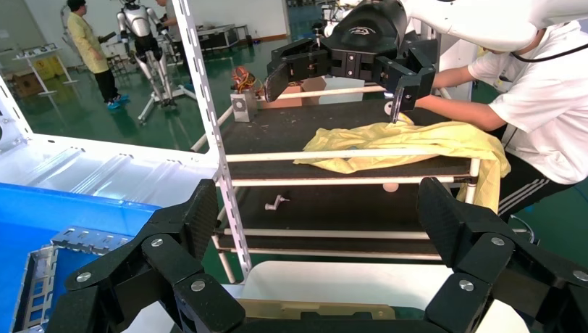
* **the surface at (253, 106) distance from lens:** 1642 mm
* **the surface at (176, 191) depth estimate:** 600 mm
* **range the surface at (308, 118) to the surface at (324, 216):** 492 mm
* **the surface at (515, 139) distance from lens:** 1114 mm
